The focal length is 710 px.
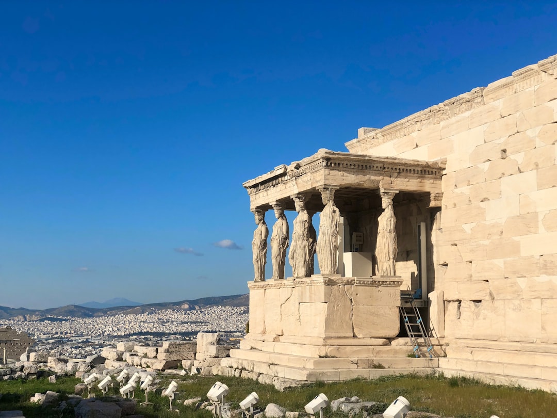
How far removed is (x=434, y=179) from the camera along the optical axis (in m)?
16.7

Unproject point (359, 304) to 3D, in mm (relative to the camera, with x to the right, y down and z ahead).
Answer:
(1800, 2133, 15828)

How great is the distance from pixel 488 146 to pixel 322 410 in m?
7.06

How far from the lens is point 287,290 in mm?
17750

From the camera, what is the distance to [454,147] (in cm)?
1639

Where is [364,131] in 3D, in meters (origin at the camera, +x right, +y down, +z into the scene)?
(2.43, -2.17, 19.98)

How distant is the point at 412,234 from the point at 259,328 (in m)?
4.85

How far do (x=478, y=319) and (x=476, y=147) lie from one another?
374cm

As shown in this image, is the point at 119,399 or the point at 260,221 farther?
the point at 260,221

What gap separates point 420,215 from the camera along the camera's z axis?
17.4 meters

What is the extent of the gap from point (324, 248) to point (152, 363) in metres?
8.91

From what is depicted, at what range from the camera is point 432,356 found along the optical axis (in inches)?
620

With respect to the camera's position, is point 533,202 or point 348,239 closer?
point 533,202

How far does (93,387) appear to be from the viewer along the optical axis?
17219 millimetres

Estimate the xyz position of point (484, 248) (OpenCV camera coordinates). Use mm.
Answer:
(4402, 854, 15164)

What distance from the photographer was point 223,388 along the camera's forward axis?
11898 millimetres

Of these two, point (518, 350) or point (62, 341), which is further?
point (62, 341)

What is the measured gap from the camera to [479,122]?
15.6 m

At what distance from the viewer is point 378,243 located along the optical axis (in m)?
16.5

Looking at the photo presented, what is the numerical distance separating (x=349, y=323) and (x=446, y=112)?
5.46 m

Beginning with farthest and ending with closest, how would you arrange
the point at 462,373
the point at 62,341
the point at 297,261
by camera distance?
the point at 62,341, the point at 297,261, the point at 462,373

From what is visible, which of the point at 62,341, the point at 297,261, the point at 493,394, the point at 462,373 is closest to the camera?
the point at 493,394

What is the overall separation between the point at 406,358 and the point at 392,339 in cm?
73
